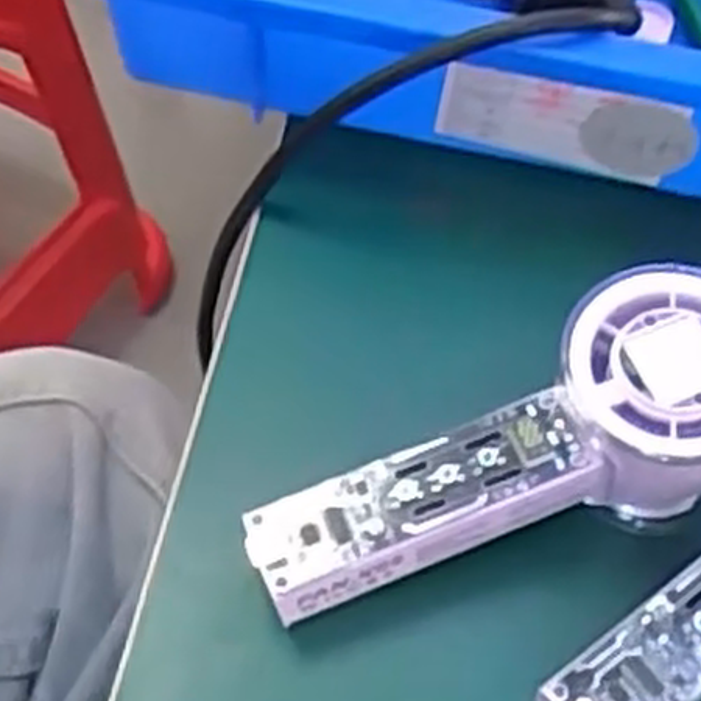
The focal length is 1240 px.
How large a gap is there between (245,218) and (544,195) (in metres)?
0.103

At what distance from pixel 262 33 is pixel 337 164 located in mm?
56

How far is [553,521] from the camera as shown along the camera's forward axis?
1.152ft

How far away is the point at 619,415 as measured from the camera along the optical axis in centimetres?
32.3

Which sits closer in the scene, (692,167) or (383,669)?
(383,669)

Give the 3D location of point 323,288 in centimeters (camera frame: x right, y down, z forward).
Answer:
(-0.9, -2.1, 42.2)

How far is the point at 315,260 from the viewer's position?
420 millimetres

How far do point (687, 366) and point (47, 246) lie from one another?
912mm

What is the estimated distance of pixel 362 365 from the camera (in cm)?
42.6

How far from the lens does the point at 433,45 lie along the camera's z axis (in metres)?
0.360

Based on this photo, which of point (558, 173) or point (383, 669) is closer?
point (383, 669)

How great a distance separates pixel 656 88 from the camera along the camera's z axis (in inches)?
14.37

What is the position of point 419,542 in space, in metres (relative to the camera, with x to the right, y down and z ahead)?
(0.018, 0.050, 0.330)

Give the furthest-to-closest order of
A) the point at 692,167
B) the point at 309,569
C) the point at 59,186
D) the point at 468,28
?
the point at 59,186 → the point at 692,167 → the point at 468,28 → the point at 309,569

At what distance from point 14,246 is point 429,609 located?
1.222 meters

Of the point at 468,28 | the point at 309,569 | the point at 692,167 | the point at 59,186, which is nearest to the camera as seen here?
the point at 309,569

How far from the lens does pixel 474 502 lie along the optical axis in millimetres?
327

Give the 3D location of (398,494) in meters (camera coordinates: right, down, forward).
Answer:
(0.013, 0.038, 0.329)

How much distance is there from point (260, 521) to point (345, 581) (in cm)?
2.7

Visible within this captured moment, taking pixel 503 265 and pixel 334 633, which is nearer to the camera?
pixel 334 633

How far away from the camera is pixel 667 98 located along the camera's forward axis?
1.205 feet

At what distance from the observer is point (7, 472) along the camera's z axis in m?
0.431

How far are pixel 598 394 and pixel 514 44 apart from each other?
109 mm
